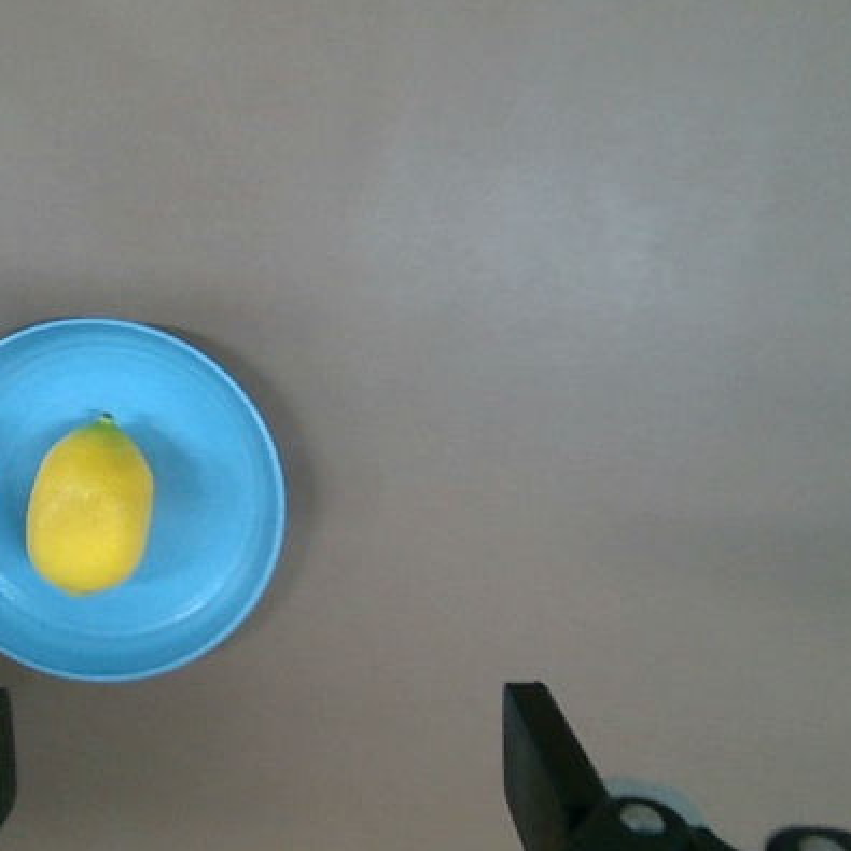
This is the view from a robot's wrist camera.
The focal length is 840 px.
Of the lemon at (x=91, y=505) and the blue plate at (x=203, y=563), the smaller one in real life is the lemon.
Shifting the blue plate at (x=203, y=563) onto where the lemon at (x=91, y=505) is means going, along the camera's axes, 45 mm to the left, 40 mm up and 62 mm back.
